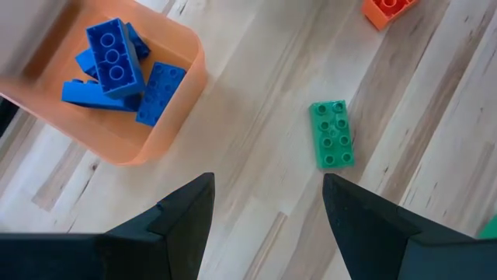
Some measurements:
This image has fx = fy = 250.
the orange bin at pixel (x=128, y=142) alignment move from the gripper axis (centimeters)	14.0 left; 3.6 down
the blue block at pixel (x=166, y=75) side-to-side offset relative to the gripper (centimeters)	9.4 left
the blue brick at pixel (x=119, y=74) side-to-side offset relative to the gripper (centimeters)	12.8 left
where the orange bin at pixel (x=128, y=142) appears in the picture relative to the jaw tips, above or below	above
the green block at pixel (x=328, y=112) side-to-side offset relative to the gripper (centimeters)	6.4 right
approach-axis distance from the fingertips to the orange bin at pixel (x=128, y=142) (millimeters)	153
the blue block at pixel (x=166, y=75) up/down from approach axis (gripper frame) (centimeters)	3.3 up
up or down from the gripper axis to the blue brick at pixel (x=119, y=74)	up
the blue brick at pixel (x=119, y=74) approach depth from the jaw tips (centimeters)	13.5
